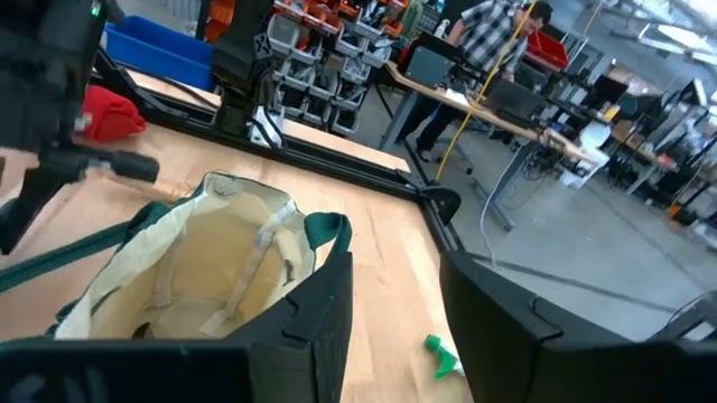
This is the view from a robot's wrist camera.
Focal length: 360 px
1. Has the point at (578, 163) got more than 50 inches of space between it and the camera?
Yes.
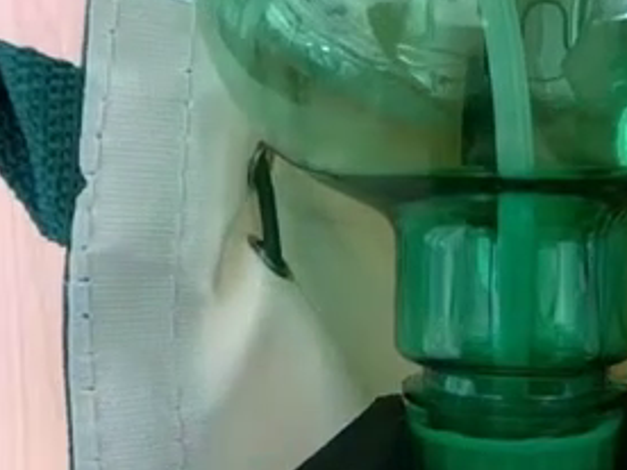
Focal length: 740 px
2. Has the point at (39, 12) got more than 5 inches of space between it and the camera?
Yes.
